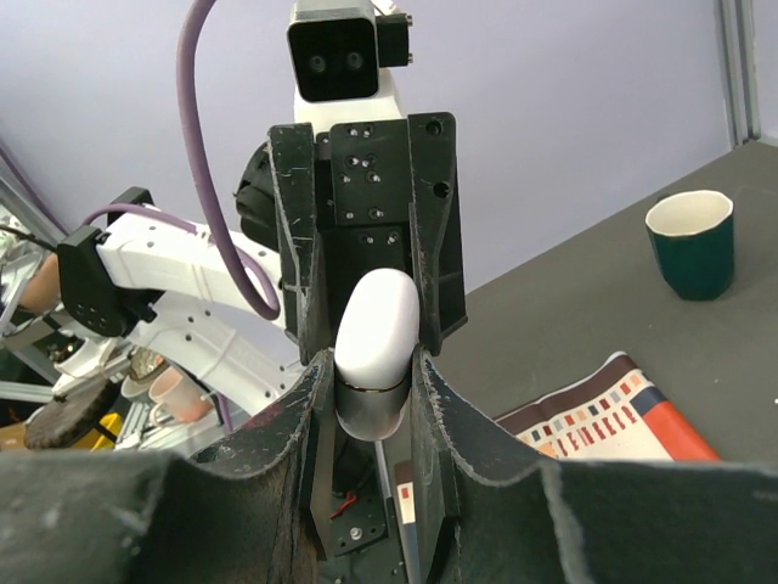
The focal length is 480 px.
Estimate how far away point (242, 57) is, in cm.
62.9
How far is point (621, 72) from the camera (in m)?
0.712
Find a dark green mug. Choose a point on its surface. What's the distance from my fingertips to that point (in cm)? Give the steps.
Where the fingertips would meet: at (376, 360), depth ≈ 14.9 cm
Dark green mug: at (689, 224), depth ≈ 54.3 cm
Ahead = object depth - fingertip depth = 54.3 - 14.9 = 39.4 cm
Right of the fingertips ≈ 35.1 cm
Down from the fingertips ≈ -10.2 cm
Total distance = sqrt(ahead^2 + right^2 + down^2) = sqrt(39.4^2 + 35.1^2 + (-10.2)^2) = 53.7 cm
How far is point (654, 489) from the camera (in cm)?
3.3
